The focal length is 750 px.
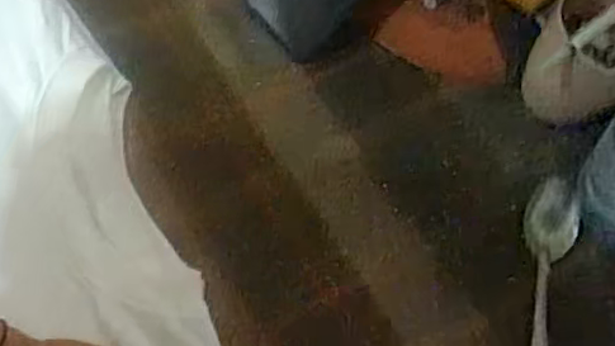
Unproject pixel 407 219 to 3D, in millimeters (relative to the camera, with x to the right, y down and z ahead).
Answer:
(73, 34, 573)

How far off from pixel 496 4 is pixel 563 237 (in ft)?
0.609

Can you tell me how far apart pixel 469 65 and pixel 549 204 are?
0.410 feet

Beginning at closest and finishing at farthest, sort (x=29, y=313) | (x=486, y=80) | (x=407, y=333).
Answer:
1. (x=29, y=313)
2. (x=407, y=333)
3. (x=486, y=80)

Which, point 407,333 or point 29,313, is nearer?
point 29,313

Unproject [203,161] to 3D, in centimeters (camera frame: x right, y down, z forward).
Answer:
(-8.2, -0.9, 58.7)

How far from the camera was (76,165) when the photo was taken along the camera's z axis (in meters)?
0.521

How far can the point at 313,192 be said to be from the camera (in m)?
0.582

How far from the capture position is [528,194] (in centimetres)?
56.5

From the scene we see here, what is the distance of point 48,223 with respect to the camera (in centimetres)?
51.0

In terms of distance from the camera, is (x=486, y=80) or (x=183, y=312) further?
(x=486, y=80)

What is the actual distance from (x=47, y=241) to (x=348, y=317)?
21.7cm

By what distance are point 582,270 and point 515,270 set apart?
0.050m

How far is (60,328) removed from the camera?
0.494 metres

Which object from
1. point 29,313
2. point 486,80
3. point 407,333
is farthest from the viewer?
point 486,80

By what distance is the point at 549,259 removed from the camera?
55.9cm

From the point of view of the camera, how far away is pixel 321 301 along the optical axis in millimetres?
548

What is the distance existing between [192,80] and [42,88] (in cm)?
12.1

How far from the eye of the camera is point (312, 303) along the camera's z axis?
0.547 m

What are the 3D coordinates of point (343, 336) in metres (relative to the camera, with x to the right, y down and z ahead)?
(0.024, 0.114, 0.538)

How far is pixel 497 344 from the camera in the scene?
1.779 ft

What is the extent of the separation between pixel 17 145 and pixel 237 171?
6.57 inches
